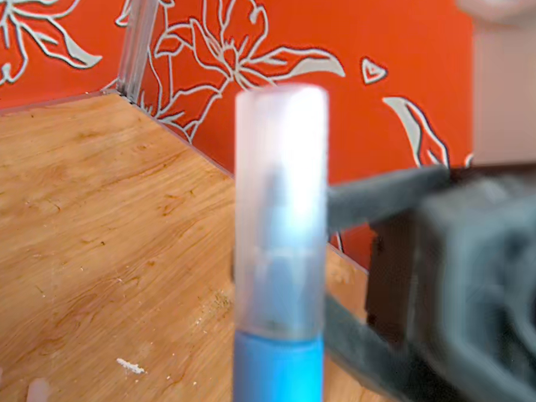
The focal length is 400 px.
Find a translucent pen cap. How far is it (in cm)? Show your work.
Location: (280, 115)
Edges: (235, 211), (325, 212)
Span in pixels = sqrt((325 - 235)**2 + (212 - 211)**2) = 90 px
Real span ~ 1.4 cm
Distance from the camera = focal length * real span / span in pixels = 400 * 1.4 / 90 = 6.2 cm
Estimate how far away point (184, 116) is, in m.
0.84
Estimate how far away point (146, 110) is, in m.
0.88
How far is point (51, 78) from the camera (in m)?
0.70
